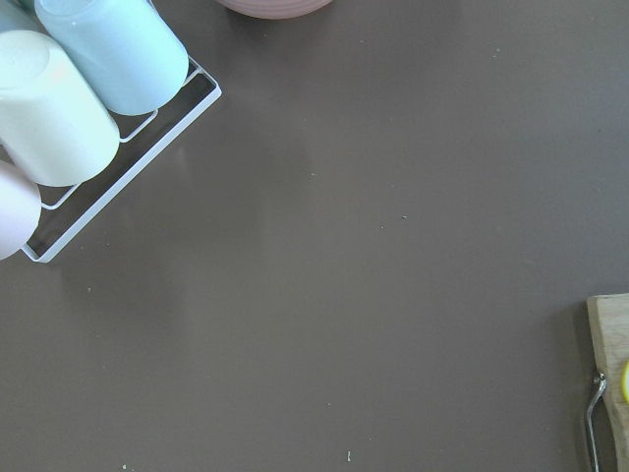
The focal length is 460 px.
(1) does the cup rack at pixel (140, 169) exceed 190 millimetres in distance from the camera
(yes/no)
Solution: yes
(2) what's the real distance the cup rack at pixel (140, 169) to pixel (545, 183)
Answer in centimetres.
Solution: 36.7 centimetres
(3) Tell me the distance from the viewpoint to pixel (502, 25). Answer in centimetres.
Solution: 43.4 centimetres
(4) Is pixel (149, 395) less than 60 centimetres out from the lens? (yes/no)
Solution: yes
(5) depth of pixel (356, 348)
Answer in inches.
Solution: 15.4 inches
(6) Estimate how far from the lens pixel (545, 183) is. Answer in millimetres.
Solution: 410 millimetres
